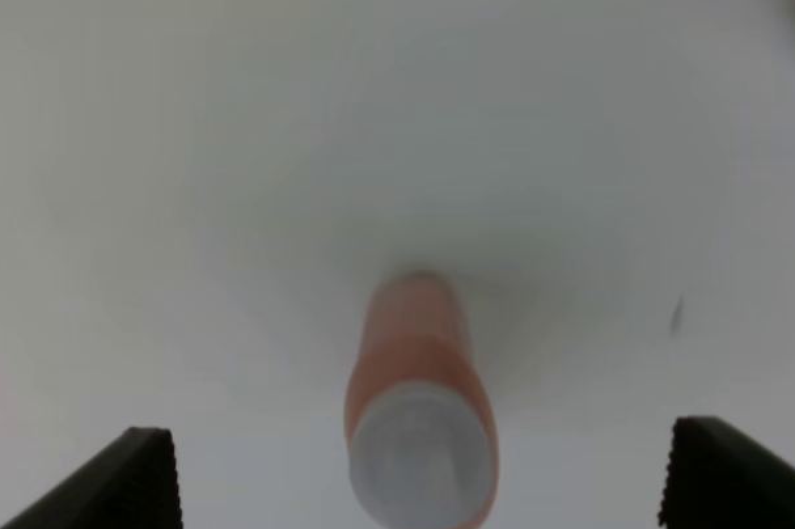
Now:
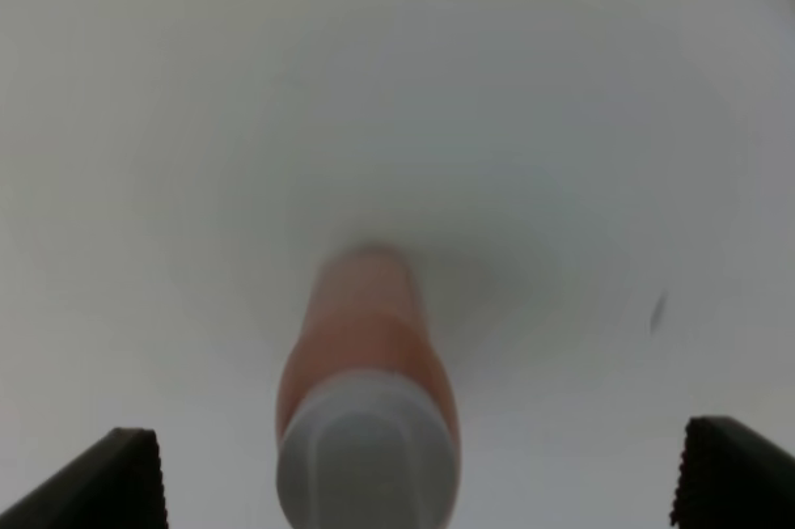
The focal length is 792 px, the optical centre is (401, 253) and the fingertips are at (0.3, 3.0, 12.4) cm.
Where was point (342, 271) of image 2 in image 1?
[392, 293]
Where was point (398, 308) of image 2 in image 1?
[439, 328]
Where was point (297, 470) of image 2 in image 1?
[366, 465]
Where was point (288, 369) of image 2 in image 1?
[352, 384]
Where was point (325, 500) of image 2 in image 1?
[388, 488]
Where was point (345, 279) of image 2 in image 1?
[395, 300]
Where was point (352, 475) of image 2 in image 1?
[409, 468]
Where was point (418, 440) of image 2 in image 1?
[459, 439]
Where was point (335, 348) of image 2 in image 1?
[389, 366]
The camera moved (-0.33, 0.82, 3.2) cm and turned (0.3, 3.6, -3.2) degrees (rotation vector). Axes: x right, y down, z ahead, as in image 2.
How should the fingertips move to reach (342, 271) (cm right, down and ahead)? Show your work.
Match in image 1: (392, 293)
Lens distortion: small
With the camera's turn undone = (392, 293) rotated by (-0.3, -3.6, 3.2) degrees = (340, 295)
Shift in y = 295 - 271 = 24 px
Pixels from centre = 295 - 253 = 42 px
Depth = (focal length × move down - pixels from centre × move ahead) / shift = (792 × 0.82 - 42 × 3.2) / 24 = (649.44 - 134.4) / 24 = 515.04 / 24 = 21.5 cm
Right of the camera = (x - centre x) × depth / focal length = (342 - 401) × 21.5 / 792 = -1.6 cm
Down from the camera = (y - centre y) × depth / focal length = (271 - 253) × 21.5 / 792 = 0.5 cm
Offset = (right, down, depth) - fingertips = (-1.6, 0.5, 21.5) - (0.3, 3.0, 12.4) = (-1.9, -2.5, 9.1) cm
If I closed now, would that point be between the fingertips? no
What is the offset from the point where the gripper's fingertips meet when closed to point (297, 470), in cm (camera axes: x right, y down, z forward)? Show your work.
Match in image 1: (366, 465)
Lens distortion: small
With the camera's turn undone = (366, 465) rotated by (-0.3, -3.6, 3.2) degrees = (304, 467)
Shift in x = 304 - 297 = 7 px, too small to triangulate
Estimated depth ≈ 12.5 cm
Right of the camera = (x - centre x) × depth / focal length = (297 - 401) × 12.5 / 792 = -1.6 cm
Down from the camera = (y - centre y) × depth / focal length = (470 - 253) × 12.5 / 792 = 3.4 cm
Offset = (right, down, depth) - fingertips = (-1.6, 3.4, 12.5) - (0.3, 3.0, 12.4) = (-1.9, 0.4, 0.1) cm
If I closed now, would that point be between the fingertips? yes
